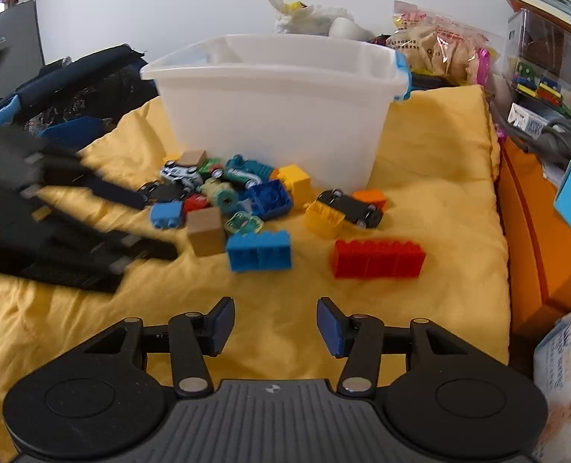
* **camera-to-point x=309, y=325 distance:** 185 mm.
* **camera depth of point x=297, y=96:** 224 mm.
* **point x=68, y=153 camera depth:** 140 mm.
* **distance camera to point x=298, y=280:** 212 mm.
